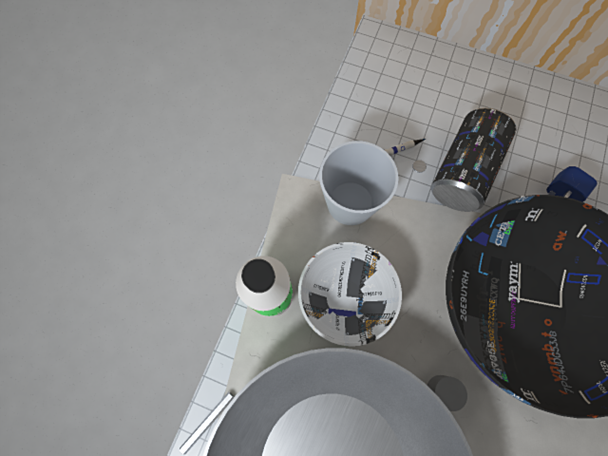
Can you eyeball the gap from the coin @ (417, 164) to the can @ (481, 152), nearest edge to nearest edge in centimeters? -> approximately 2.4 cm
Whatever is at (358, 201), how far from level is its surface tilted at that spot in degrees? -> approximately 0 deg
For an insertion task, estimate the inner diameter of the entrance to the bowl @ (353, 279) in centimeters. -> approximately 10.7 cm
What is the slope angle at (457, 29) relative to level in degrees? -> approximately 90 deg
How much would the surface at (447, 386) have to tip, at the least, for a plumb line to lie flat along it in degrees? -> approximately 90 deg
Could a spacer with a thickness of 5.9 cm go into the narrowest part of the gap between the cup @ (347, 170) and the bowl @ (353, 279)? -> no
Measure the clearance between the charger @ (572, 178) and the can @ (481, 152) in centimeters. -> approximately 7.2 cm
